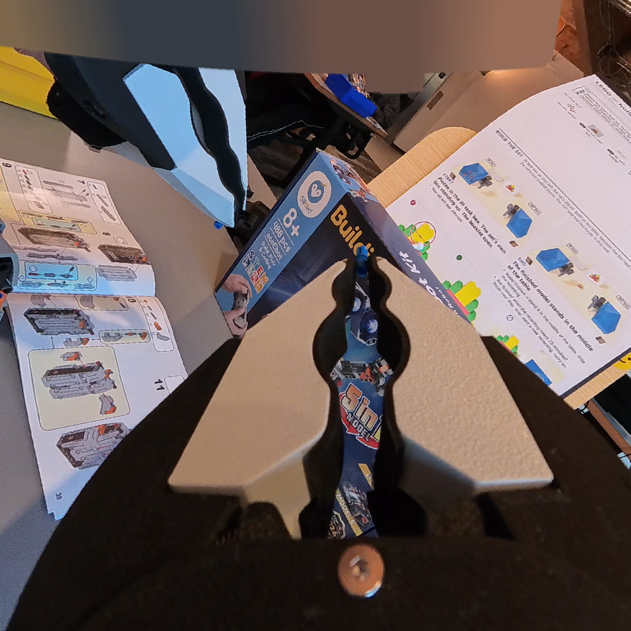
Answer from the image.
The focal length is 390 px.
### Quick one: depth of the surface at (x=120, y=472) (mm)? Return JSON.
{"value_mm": 72}

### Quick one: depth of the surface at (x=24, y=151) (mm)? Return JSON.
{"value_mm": 470}

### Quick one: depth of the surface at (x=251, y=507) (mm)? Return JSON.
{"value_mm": 64}

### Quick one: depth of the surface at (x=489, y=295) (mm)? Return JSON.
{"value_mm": 410}

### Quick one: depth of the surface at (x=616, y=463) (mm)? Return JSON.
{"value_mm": 62}

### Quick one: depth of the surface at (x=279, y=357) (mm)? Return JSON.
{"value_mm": 92}

